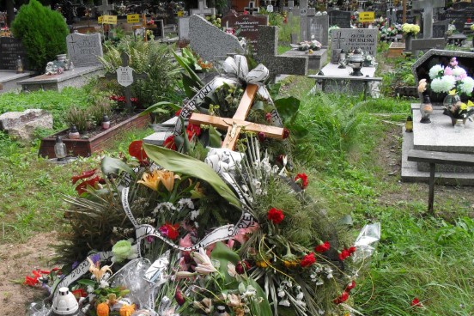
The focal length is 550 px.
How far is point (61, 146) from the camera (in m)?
5.49
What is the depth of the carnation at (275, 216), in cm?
278.0
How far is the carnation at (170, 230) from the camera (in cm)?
245.0
